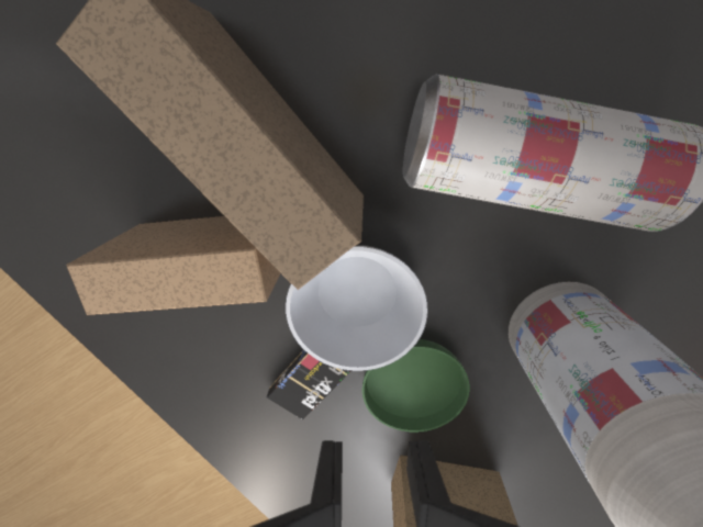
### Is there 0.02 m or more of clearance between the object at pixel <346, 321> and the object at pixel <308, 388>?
no

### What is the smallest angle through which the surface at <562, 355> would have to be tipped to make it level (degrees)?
90

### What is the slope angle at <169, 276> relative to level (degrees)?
0

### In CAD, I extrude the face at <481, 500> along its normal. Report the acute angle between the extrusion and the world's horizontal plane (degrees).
0

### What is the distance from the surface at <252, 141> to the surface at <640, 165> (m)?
0.16

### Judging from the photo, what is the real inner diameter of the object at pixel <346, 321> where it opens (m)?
0.08

